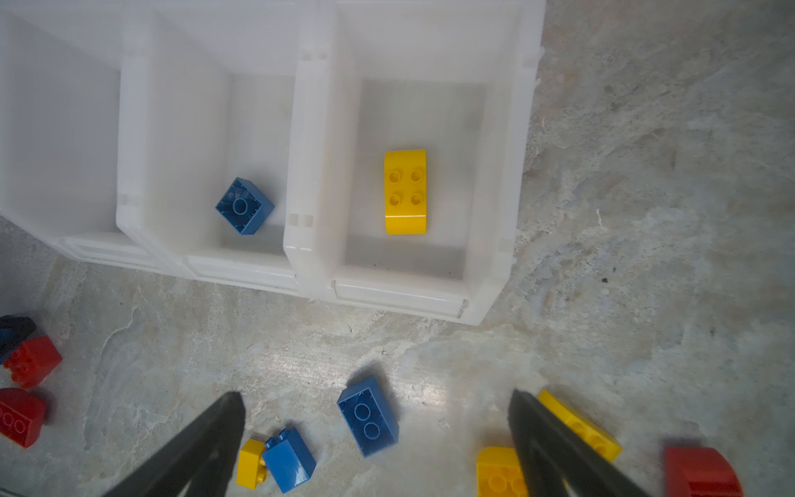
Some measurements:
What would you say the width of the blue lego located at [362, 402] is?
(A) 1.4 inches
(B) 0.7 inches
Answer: A
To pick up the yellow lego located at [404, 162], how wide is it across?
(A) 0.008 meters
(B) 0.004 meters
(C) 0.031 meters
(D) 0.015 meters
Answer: C
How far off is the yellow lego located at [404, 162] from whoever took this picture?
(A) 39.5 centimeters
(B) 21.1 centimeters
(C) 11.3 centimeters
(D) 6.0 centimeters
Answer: B
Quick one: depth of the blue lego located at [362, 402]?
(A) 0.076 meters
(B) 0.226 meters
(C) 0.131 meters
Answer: B
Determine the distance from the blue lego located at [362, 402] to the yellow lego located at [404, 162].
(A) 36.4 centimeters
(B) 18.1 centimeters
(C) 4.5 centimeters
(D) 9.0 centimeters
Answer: B
